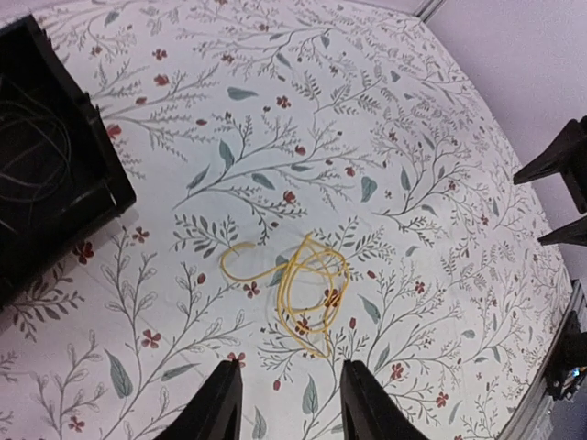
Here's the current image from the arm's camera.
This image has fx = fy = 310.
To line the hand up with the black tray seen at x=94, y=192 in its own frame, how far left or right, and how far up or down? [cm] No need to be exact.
12 left, 3 up
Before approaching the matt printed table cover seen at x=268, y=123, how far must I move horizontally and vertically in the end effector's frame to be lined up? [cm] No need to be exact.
2 left, 4 up
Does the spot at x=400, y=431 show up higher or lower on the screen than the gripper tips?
Lower
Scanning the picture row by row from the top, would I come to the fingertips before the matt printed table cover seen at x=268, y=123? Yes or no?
No
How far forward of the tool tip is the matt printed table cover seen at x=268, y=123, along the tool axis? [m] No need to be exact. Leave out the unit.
0.24
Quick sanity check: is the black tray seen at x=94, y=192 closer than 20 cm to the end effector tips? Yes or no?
Yes
